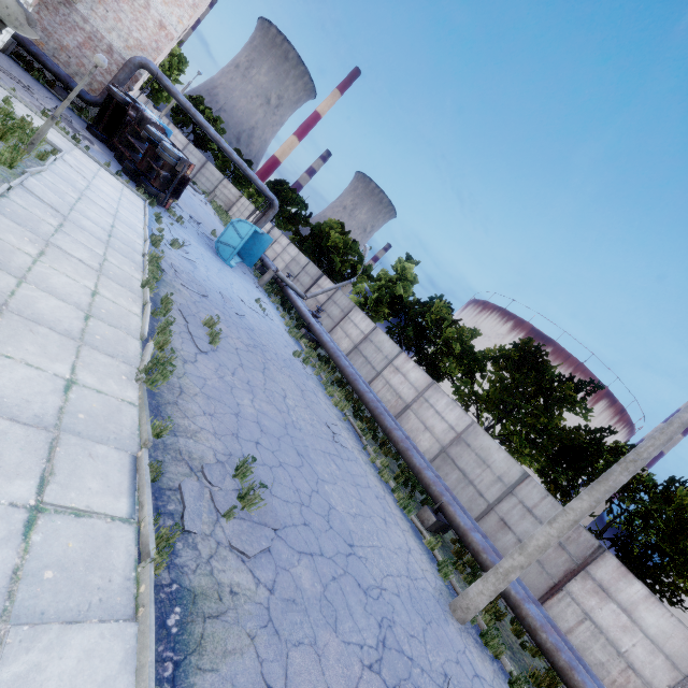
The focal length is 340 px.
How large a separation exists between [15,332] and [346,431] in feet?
33.2

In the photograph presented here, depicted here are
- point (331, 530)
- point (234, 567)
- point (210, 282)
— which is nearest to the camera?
point (234, 567)

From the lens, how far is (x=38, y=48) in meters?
18.7

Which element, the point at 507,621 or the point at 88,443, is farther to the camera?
the point at 507,621

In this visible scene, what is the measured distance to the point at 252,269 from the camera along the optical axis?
27156 mm

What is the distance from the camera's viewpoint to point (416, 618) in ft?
22.4

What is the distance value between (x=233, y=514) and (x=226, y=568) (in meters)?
0.75

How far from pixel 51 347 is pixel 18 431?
1.68 metres

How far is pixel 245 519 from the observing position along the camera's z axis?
5.26 meters

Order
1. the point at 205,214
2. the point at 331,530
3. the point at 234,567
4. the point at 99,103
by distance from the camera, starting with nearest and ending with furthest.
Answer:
the point at 234,567
the point at 331,530
the point at 99,103
the point at 205,214

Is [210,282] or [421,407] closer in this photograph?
[210,282]

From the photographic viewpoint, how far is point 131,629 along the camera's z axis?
9.98 ft

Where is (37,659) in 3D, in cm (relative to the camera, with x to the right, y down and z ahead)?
(-222, 229, 249)

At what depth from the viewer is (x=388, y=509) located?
401 inches

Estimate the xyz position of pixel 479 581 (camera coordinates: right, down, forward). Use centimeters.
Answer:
(324, 565, 820)

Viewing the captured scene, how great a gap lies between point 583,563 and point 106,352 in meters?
14.3

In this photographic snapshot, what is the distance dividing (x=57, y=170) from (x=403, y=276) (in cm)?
2536

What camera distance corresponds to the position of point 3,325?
4570mm

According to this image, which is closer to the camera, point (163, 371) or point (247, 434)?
point (163, 371)

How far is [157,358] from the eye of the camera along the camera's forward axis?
634 centimetres

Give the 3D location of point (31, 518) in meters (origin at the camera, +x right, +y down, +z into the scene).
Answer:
(-2.86, 1.60, 3.15)

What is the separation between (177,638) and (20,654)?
128 centimetres

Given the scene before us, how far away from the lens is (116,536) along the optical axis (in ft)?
11.8
